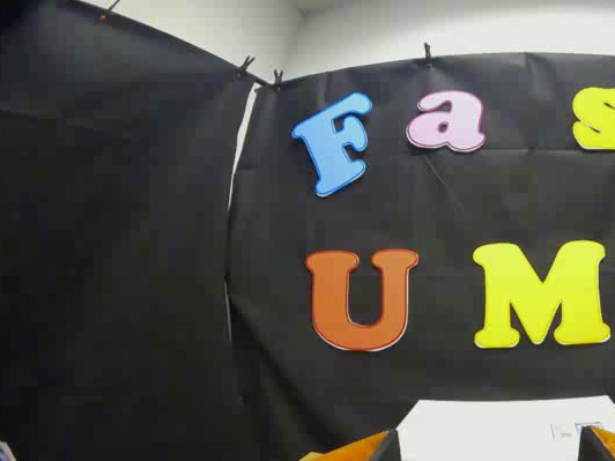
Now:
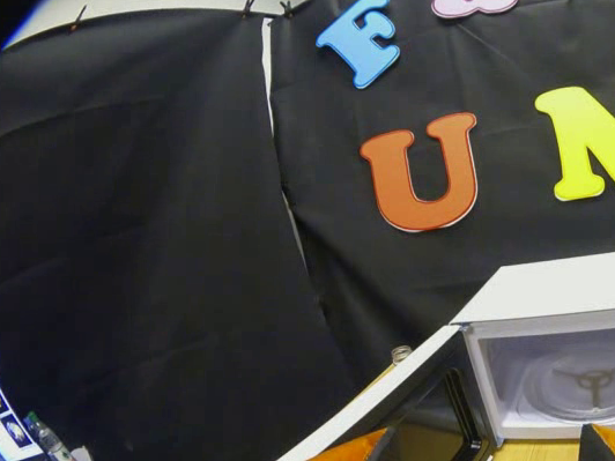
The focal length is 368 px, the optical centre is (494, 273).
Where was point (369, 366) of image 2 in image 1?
[281, 459]
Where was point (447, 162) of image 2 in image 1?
[384, 293]
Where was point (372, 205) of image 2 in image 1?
[307, 314]
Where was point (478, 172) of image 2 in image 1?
[409, 309]
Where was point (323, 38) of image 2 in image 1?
[299, 130]
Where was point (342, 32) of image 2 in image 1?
[319, 130]
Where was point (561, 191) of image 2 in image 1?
[480, 339]
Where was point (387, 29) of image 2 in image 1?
[360, 141]
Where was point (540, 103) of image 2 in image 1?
[477, 254]
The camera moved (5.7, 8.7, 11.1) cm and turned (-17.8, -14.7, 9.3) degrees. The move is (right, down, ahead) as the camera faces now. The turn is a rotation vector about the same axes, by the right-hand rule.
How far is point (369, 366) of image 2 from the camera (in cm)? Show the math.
Match in image 1: (281, 459)
Lens distortion: too large to triangulate
Depth ≈ 106.0 cm
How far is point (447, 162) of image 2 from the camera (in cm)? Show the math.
Match in image 1: (384, 293)
Lens distortion: too large to triangulate
Depth ≈ 85.2 cm
